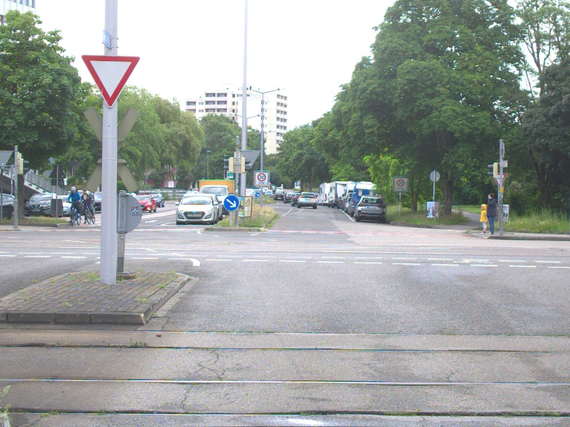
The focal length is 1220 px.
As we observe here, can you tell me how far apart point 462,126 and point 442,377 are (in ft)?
177

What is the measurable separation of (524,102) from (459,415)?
5836 cm

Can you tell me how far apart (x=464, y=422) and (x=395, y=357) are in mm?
3299

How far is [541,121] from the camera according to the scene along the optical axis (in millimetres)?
61711

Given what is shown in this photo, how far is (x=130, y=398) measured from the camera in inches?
355

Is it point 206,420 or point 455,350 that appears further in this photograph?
point 455,350

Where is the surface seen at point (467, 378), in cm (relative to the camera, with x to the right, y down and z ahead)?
(154, 137, 1026)

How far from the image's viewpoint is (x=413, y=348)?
12.1 meters

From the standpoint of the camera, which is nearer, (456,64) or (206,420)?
(206,420)

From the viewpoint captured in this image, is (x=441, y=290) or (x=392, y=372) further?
(x=441, y=290)

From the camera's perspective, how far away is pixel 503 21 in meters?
66.5

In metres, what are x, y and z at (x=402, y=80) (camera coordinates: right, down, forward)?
(6.35, -7.19, 66.25)

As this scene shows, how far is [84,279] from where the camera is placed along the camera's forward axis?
17815mm

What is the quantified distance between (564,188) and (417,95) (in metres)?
11.0

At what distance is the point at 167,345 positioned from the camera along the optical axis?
12077 millimetres

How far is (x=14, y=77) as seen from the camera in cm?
5166

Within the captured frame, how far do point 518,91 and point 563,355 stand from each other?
180 ft

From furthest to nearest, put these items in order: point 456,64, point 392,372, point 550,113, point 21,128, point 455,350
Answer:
1. point 456,64
2. point 550,113
3. point 21,128
4. point 455,350
5. point 392,372

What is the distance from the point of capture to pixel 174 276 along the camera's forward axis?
744 inches

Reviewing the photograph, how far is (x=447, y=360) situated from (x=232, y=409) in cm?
327

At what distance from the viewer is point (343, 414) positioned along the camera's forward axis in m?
8.42

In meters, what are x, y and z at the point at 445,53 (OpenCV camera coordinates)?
(8.81, -8.74, 66.90)

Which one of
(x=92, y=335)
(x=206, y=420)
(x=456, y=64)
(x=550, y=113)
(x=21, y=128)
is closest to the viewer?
(x=206, y=420)
